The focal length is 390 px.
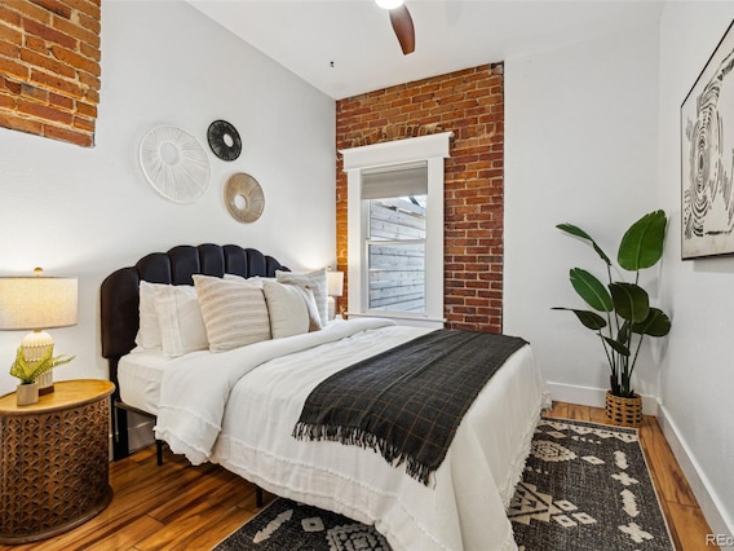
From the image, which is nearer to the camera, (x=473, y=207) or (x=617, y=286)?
(x=617, y=286)

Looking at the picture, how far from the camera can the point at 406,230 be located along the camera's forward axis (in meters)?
4.18

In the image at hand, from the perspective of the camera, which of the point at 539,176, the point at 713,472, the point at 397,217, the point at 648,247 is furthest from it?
the point at 397,217

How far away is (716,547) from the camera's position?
1550mm

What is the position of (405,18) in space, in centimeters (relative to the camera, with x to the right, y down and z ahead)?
(21, -138, 212)

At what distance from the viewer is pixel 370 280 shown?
4309 millimetres

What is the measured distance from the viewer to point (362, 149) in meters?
4.18

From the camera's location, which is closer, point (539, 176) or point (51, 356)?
point (51, 356)

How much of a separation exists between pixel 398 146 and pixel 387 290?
58.5 inches

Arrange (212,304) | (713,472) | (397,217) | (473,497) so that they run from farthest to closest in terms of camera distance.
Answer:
(397,217) > (212,304) > (713,472) > (473,497)

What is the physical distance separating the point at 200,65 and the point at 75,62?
2.99 ft

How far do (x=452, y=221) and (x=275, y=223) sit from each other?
65.4 inches

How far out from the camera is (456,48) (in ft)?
10.8

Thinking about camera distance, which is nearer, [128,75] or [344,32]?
[128,75]

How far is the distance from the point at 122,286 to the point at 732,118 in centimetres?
300

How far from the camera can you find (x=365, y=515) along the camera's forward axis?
142 cm

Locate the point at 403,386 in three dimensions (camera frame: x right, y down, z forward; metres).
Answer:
(0.15, 0.44, 1.58)

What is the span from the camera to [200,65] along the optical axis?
290 cm

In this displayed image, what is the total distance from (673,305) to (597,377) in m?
0.94

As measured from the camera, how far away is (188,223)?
283cm

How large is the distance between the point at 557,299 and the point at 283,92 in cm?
307

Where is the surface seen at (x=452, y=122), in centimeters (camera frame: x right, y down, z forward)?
(82, -146, 374)

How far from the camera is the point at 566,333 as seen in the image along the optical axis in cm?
327
